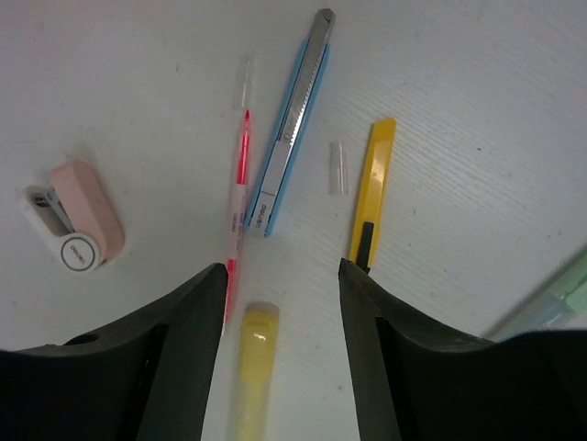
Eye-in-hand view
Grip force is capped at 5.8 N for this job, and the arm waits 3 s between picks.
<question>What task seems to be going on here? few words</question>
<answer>Picking up or sorting stationery</answer>
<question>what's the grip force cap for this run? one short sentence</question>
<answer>The grip force is capped at 5.8 N.</answer>
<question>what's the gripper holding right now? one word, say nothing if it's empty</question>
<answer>Nothing</answer>
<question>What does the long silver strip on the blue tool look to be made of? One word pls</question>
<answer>Metal</answer>
<question>distance between the pale yellow marker @ x=251, y=367 and the blue cutter @ x=293, y=119? Reply in plain English.</question>
<answer>Estimated: 6.4 inches.</answer>
<question>What's the camera's distance to the pale yellow marker @ x=251, y=367? Reply in plain English.</question>
<answer>The pale yellow marker @ x=251, y=367 sits about 9.4 inches away.</answer>
